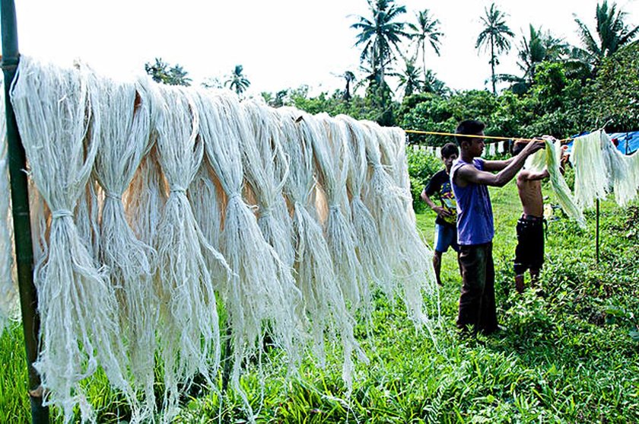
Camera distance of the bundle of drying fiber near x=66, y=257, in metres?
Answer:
2.492 m
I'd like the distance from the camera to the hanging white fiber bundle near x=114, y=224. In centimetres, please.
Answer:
258.2 cm
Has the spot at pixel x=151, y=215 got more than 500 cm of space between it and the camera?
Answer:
No
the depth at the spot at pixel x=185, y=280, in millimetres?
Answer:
2633 mm
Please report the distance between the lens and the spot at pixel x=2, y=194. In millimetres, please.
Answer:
2536 mm
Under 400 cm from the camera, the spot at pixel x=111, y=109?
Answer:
Yes
